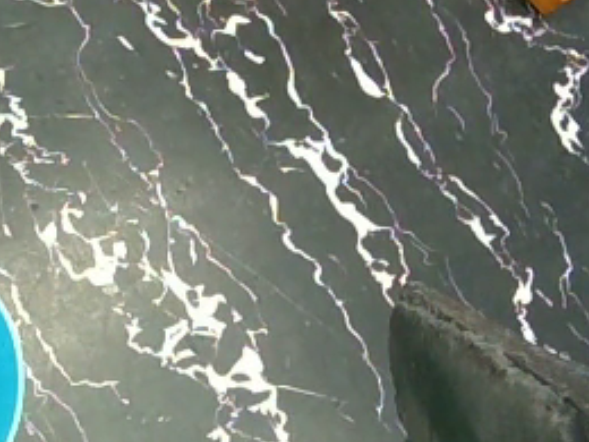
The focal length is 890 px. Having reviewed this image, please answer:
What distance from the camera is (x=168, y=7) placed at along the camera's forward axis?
1.498ft

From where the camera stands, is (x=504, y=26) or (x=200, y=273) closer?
(x=200, y=273)

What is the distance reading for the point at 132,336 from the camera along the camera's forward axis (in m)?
0.404

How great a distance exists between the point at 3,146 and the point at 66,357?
0.337 ft

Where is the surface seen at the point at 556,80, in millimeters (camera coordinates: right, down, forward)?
(148, -82, 545)

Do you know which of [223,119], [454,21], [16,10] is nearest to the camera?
[16,10]

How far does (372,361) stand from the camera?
1.475 feet

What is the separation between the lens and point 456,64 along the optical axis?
1.705 feet

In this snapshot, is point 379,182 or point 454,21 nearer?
point 379,182

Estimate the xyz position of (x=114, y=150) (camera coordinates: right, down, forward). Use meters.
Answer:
(-0.088, -0.034, 0.424)

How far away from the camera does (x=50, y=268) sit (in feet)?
1.300

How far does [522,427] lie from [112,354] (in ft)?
1.035

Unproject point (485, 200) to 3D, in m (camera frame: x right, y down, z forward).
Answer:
(0.100, -0.011, 0.503)

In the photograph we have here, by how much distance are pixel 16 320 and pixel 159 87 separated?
0.138 m

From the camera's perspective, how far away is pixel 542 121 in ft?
1.749

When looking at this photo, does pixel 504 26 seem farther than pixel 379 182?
Yes

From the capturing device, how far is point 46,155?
16.10 inches

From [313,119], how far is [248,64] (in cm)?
4.5

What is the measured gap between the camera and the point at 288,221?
45.2cm

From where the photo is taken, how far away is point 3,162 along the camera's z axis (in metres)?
0.400

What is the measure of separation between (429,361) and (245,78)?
1.134 ft

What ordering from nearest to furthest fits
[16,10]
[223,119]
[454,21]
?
[16,10] → [223,119] → [454,21]

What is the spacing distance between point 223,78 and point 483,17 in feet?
0.560
